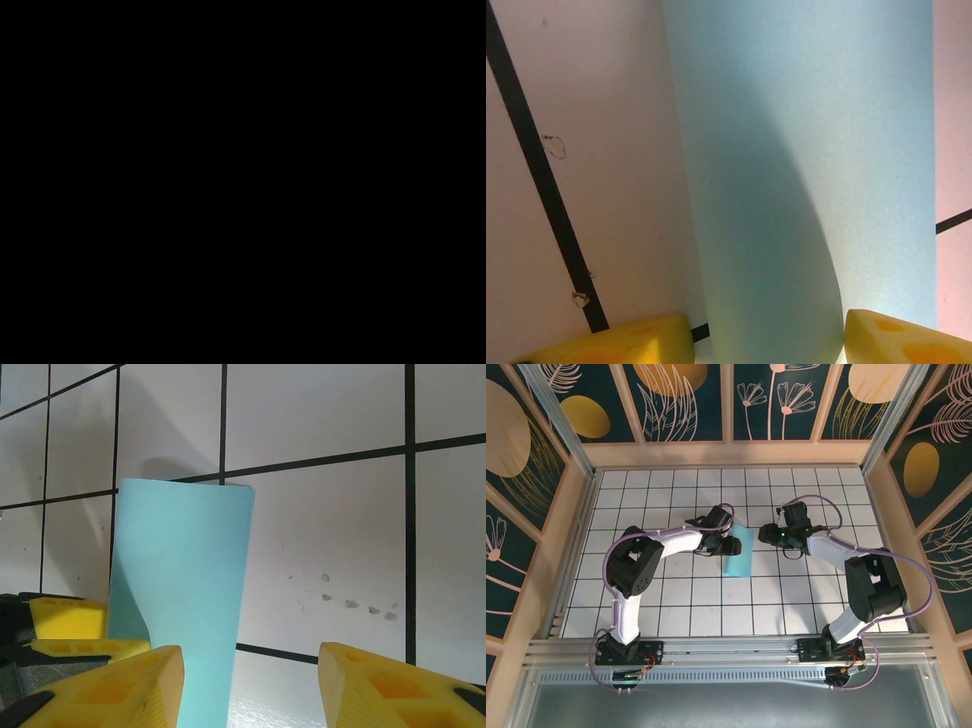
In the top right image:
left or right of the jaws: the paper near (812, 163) Right
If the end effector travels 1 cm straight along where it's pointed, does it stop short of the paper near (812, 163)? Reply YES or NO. YES
